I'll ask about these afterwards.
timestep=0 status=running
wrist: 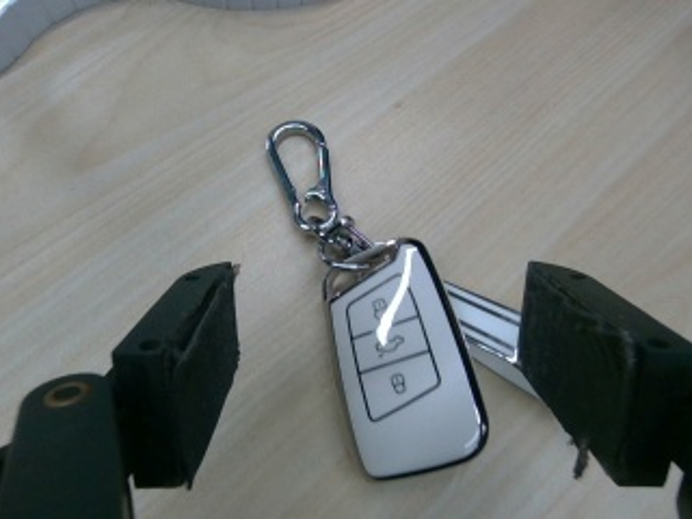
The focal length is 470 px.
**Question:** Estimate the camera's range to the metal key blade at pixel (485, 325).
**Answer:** about 14.4cm

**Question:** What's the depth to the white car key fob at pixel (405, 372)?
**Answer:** about 13.2cm

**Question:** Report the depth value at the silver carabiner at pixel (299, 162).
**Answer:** about 17.3cm

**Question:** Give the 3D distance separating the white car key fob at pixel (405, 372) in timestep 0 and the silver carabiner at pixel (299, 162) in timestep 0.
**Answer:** about 8.6cm

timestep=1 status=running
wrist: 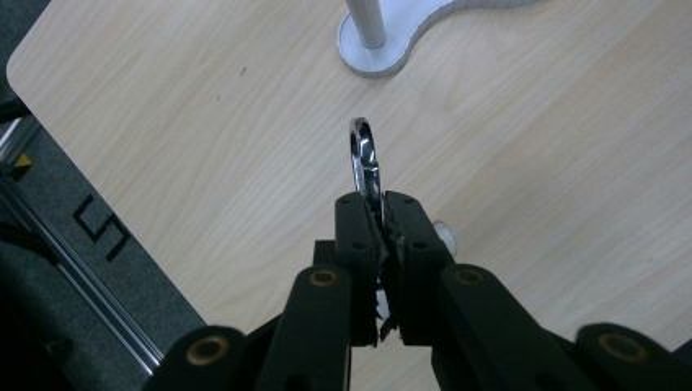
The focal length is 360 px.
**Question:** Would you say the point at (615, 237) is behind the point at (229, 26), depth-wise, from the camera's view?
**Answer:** no

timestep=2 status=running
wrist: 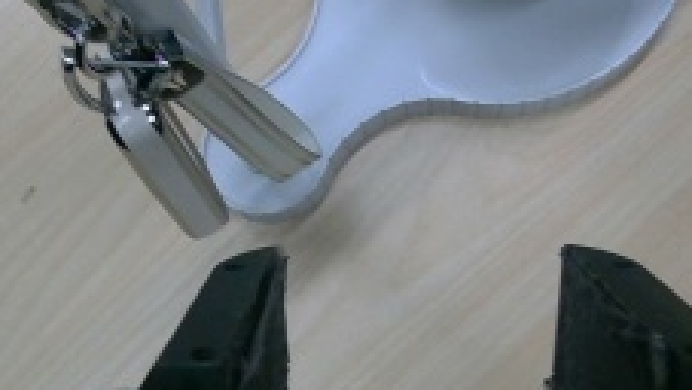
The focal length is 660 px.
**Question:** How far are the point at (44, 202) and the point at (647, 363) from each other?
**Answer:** about 30.0cm

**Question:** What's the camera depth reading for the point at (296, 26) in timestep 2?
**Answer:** about 31.7cm

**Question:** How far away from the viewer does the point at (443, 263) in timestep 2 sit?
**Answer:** about 28.2cm

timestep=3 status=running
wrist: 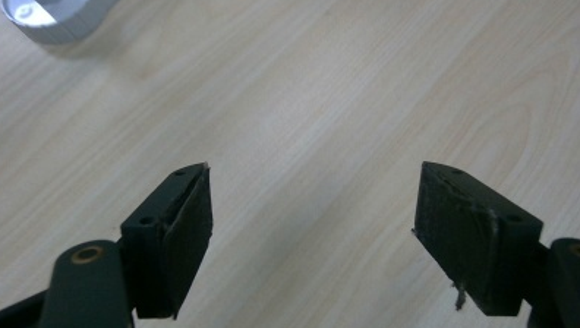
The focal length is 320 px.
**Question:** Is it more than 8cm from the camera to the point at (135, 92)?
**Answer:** yes

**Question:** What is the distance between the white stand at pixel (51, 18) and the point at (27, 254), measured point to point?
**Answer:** about 13.5cm

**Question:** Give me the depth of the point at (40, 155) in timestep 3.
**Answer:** about 17.6cm

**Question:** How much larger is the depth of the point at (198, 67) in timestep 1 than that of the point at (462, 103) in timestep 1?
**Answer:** about 4.2cm

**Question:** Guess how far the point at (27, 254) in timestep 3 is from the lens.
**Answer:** about 16.1cm

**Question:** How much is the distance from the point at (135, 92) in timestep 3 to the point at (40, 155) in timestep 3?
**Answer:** about 6.2cm

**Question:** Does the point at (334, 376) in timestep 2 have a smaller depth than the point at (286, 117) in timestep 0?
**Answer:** no

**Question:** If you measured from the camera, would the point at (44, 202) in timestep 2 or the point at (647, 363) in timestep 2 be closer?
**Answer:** the point at (647, 363) in timestep 2

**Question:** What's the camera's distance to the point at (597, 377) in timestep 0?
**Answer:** about 7.5cm

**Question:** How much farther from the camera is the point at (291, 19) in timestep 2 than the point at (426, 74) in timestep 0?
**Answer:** 12.6cm

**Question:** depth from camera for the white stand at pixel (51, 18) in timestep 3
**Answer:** about 18.6cm

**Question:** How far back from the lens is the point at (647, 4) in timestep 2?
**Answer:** about 28.5cm

